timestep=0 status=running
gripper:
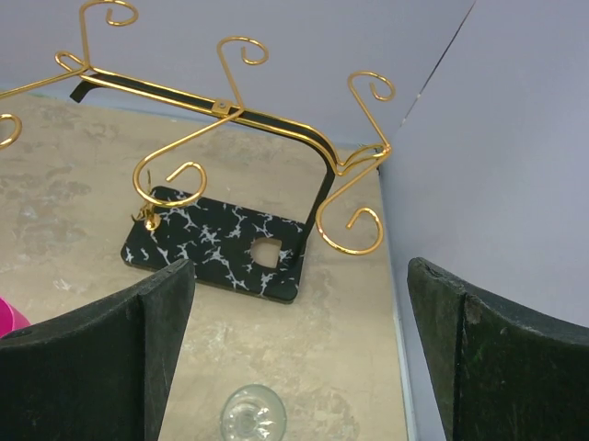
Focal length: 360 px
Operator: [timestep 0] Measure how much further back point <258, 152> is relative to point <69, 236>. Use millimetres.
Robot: 162
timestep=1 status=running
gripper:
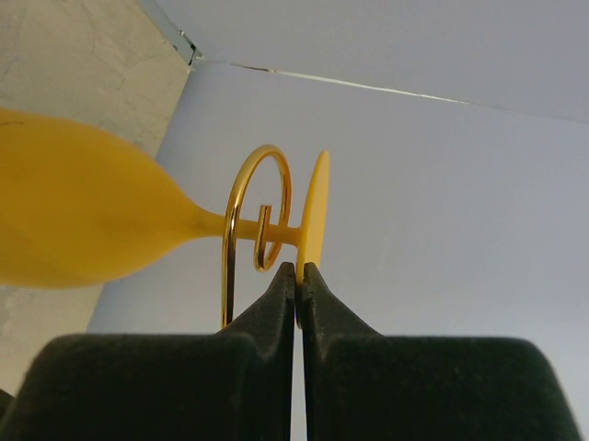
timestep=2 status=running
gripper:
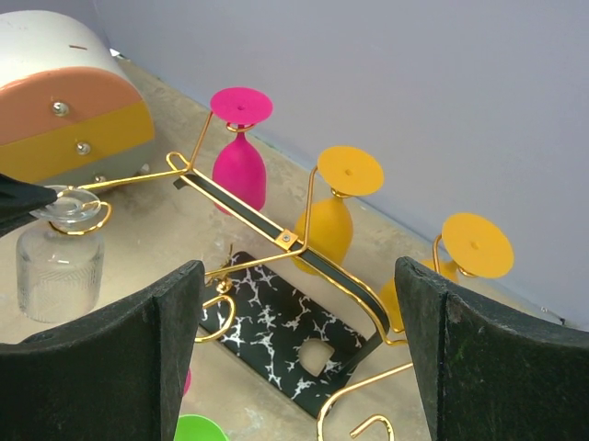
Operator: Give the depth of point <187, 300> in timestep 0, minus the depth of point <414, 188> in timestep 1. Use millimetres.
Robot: -297
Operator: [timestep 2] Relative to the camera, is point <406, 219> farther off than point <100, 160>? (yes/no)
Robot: Yes.
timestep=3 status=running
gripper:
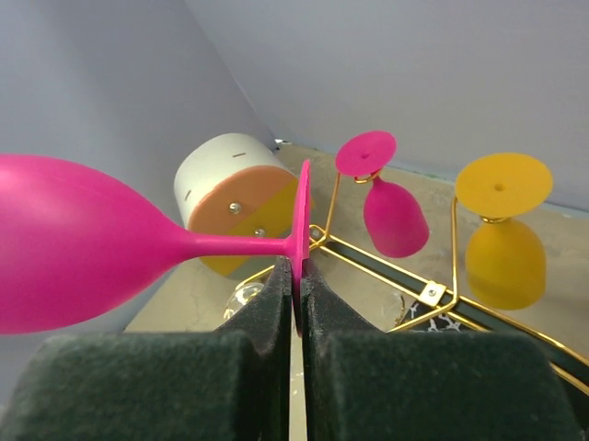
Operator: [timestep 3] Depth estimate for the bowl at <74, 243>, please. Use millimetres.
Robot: 133
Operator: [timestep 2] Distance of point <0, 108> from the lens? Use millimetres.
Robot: 454
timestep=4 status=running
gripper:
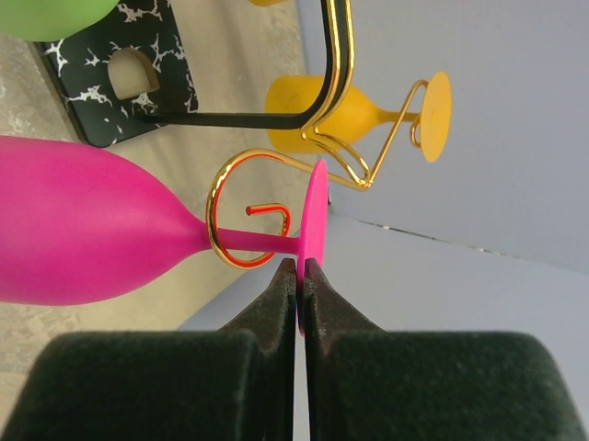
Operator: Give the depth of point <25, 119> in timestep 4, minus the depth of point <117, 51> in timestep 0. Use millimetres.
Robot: -272
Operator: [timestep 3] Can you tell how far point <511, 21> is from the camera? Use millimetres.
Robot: 420
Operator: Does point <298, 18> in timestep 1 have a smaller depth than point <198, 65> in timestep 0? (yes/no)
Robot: Yes.
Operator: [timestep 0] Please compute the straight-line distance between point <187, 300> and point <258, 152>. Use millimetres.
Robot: 574
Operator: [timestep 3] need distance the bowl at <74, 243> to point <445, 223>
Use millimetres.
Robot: 618
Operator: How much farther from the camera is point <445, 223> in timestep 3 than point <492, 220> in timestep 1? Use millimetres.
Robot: 232
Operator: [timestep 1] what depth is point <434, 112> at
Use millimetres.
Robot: 453
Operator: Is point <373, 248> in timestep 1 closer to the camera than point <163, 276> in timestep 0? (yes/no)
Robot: No.
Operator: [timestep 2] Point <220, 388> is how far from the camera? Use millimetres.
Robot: 520
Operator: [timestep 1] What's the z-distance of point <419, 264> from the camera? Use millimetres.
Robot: 422
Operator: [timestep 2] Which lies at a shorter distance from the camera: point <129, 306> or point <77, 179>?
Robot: point <129, 306>
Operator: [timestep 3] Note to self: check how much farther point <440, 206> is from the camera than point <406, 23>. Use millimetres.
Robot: 163
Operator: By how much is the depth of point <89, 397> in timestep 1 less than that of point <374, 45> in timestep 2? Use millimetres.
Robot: 493
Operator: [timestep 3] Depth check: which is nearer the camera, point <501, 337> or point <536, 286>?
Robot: point <501, 337>
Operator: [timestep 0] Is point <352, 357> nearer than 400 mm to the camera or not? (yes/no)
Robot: No.
